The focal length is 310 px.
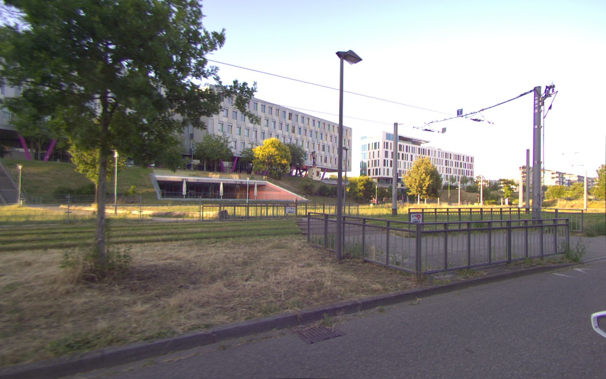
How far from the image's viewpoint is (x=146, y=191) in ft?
160

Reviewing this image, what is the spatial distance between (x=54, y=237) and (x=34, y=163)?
2061 inches

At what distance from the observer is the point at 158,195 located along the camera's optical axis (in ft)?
161

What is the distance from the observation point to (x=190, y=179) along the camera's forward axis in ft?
195

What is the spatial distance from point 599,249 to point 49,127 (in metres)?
13.9

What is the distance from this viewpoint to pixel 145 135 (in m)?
6.05

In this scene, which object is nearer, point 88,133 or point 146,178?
point 88,133

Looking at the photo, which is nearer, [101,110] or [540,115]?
[101,110]

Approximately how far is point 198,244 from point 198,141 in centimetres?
6497

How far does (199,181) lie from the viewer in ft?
207

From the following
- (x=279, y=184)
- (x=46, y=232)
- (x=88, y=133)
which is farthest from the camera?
(x=279, y=184)

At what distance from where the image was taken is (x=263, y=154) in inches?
2629

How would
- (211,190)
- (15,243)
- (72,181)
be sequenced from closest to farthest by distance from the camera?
1. (15,243)
2. (72,181)
3. (211,190)

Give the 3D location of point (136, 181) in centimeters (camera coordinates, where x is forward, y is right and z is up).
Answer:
(5087, -2757, 167)

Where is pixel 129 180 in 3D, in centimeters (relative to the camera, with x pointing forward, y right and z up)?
(5023, -2844, 170)

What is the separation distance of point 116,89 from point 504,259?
768 cm

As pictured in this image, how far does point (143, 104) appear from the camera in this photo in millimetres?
3774

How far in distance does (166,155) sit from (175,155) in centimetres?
17

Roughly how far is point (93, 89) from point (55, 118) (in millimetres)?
3211

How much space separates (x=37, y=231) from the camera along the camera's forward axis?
9.37 meters

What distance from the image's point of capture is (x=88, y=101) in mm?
5103

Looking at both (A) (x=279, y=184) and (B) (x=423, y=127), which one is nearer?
(B) (x=423, y=127)

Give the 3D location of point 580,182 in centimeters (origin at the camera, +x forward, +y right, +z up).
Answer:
(4920, 4366, 146)
